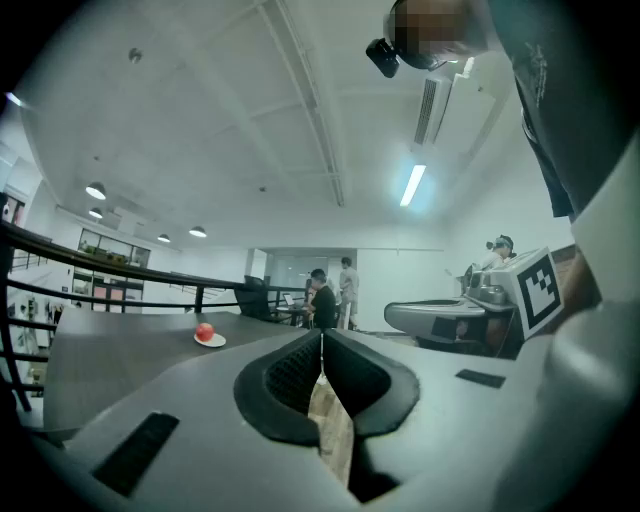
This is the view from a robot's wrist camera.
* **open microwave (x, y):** Not in view
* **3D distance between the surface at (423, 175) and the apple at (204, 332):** 13.2 ft
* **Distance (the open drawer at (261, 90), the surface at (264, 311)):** Not visible
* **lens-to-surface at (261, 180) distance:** 11.6 ft
